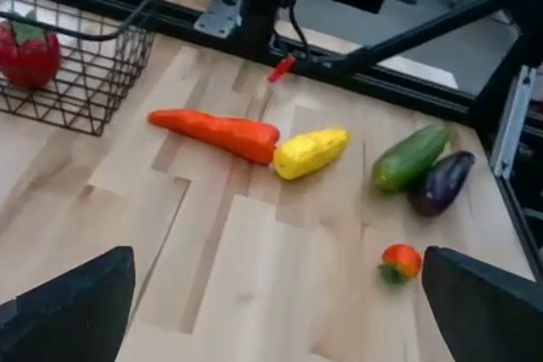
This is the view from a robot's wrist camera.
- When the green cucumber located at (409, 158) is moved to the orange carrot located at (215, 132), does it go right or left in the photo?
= left
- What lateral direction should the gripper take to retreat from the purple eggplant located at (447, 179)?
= left
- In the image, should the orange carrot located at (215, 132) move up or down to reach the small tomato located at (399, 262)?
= down
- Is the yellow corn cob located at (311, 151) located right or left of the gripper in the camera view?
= right
